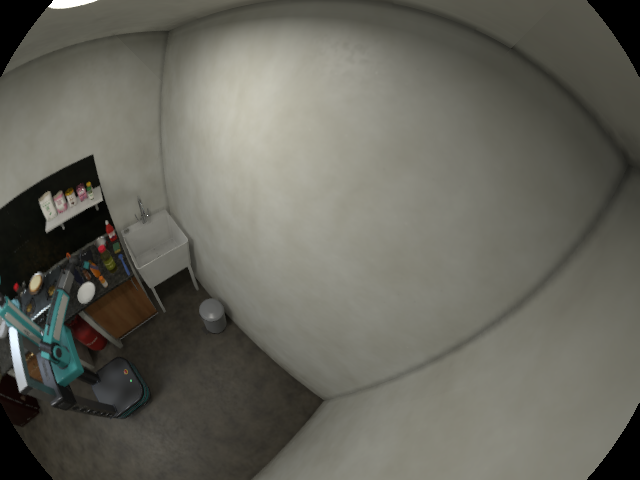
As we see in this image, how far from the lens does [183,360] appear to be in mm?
1641

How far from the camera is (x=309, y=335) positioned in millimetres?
1222

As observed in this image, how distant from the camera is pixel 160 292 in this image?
6.712 ft

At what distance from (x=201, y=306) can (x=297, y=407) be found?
4.481 ft

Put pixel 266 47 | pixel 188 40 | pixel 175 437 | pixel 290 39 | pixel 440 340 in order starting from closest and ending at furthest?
pixel 290 39 → pixel 266 47 → pixel 440 340 → pixel 188 40 → pixel 175 437

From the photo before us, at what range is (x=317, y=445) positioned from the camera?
0.920 meters

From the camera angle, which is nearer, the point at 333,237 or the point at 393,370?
the point at 333,237

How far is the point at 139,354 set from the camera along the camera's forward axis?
57.54 inches

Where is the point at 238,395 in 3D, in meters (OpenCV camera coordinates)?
(-0.782, 1.492, 1.597)

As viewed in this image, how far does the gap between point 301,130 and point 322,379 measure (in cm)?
170.3

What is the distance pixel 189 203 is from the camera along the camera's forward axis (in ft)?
4.840

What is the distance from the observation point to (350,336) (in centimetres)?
98.4

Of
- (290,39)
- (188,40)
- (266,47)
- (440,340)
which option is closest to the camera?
(290,39)

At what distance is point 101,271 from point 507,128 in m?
2.423

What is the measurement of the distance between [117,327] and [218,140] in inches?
79.62

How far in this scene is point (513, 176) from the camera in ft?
1.147

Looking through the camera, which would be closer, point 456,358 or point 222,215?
point 456,358

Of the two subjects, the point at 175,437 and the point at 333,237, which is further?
the point at 175,437

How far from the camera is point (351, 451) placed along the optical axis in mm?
617

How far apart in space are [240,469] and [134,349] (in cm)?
159.0

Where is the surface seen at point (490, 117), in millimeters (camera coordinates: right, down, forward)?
(388, -279, 327)

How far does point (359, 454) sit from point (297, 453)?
2.807 ft

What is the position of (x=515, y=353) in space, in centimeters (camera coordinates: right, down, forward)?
(50.3, 29.2, 33.7)
